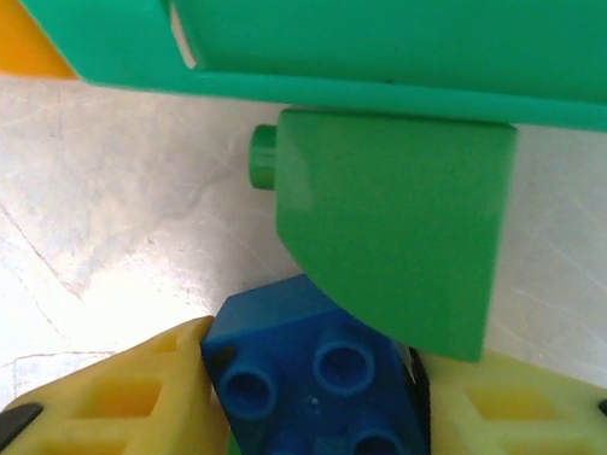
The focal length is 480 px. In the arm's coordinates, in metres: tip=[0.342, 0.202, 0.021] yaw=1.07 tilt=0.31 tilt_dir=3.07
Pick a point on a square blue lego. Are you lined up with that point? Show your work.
Square blue lego: pixel (315, 389)
Going straight down, the gripper lands at: (319, 353)
Gap right in the picture ≈ 0.002 m
Gap up in the picture ≈ 0.003 m
Picture right, in the arm's axes = (cos(yaw), sin(yaw)) = (cos(1.07), sin(1.07)) = (0.480, 0.877)
Picture up, in the arm's axes = (-sin(yaw), cos(yaw)) = (-0.877, 0.480)
Move = gap right × picture right + gap up × picture up = 0.002 × (0.480, 0.877) + 0.003 × (-0.877, 0.480) = (-0.002, 0.003) m
Goal = tip + move = (0.342, 0.202) + (-0.002, 0.003) = (0.340, 0.205) m
Length of the move = √((-0.002)² + 0.003²) = 0.004 m
Lined up (within 0.02 m)? 0.004 < 0.02, so yes
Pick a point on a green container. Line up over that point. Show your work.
Green container: pixel (501, 3)
Going straight down, the gripper lands at: (319, 353)
Gap right in the picture ≈ 0.022 m
Gap up in the picture ≈ 0.059 m
Picture right, in the arm's axes = (cos(yaw), sin(yaw)) = (cos(1.07), sin(1.07)) = (0.480, 0.877)
Picture up, in the arm's axes = (-sin(yaw), cos(yaw)) = (-0.877, 0.480)
Move = gap right × picture right + gap up × picture up = 0.022 × (0.480, 0.877) + 0.059 × (-0.877, 0.480) = (-0.041, 0.048) m
Goal = tip + move = (0.342, 0.202) + (-0.041, 0.048) = (0.301, 0.250) m
Length of the move = √((-0.041)² + 0.048²) = 0.063 m
Lined up already (within 0.02 m)? 0.063 ≥ 0.02, so no
